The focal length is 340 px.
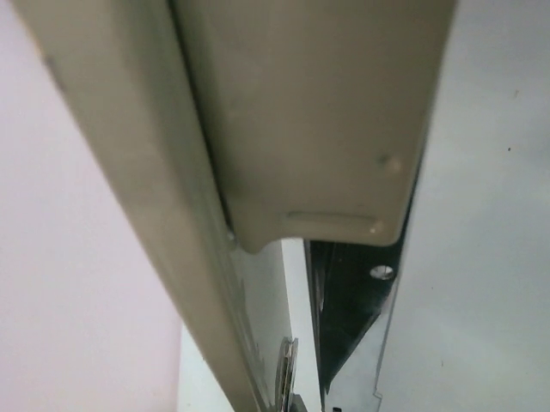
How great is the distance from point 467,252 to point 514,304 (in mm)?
24

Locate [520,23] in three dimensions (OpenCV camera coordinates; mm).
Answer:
(76, -58, 105)

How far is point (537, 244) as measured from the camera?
113 millimetres

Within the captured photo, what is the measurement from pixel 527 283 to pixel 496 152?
0.157 feet

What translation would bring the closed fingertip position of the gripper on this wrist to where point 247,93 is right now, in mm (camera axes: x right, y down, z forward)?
(-3, -35, -99)

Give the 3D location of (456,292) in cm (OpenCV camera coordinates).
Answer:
(7.7, 3.6, 14.3)

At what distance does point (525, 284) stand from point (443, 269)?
0.106 ft

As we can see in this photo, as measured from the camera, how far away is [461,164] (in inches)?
5.12

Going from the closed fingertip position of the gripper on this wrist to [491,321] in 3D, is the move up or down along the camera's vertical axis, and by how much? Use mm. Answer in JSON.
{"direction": "down", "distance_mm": 27}

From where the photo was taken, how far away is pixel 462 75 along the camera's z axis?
0.12 metres

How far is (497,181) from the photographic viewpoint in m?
0.12

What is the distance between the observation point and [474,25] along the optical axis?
116mm

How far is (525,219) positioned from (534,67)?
0.161ft

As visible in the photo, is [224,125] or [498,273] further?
[498,273]

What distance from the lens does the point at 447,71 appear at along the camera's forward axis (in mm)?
127

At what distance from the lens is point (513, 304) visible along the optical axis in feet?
0.41

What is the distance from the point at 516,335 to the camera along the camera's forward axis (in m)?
0.12

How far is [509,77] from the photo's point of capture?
110 mm

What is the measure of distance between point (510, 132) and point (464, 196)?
2.9 centimetres

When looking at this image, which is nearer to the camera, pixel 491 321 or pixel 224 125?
pixel 224 125

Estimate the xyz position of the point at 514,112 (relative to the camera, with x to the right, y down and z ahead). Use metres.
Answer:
(0.079, -0.032, 0.111)

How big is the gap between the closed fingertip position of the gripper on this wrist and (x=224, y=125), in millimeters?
102
